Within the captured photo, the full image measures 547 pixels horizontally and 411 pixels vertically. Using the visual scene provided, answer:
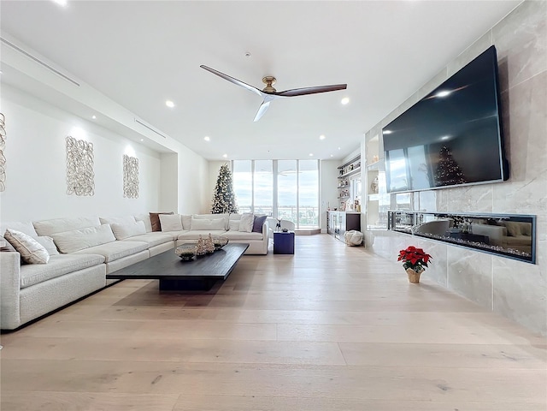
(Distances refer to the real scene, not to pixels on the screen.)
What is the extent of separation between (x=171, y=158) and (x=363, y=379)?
21.9ft

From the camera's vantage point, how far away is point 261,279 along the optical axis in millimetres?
3336

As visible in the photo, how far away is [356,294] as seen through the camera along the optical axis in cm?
278

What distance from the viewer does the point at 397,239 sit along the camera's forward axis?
4215mm

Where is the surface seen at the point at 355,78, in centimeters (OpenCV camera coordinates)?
(111, -172, 324)

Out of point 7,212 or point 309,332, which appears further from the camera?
point 7,212

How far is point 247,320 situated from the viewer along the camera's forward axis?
2.16 meters

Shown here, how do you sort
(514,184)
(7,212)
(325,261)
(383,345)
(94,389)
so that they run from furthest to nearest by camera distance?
(325,261) > (7,212) > (514,184) > (383,345) > (94,389)

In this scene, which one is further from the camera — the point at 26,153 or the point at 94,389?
the point at 26,153

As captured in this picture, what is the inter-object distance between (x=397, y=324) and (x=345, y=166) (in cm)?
696

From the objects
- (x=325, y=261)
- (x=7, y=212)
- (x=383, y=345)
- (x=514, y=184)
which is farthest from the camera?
(x=325, y=261)

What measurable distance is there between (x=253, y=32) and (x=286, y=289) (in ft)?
9.28

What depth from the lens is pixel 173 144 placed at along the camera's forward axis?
6375 mm

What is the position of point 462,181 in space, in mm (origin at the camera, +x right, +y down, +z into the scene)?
(2070, -266, 2609)

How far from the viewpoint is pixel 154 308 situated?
2.44 meters

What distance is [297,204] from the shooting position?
938 cm

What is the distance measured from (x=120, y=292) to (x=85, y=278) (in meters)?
0.42

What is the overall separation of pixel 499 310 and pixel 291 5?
3363mm

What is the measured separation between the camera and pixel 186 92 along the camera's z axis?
362cm

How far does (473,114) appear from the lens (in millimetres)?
2373

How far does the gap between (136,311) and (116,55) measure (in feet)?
9.34

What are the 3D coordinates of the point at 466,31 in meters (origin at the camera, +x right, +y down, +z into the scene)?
(1.92, -1.73, 2.38)

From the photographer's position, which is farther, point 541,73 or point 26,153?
point 26,153
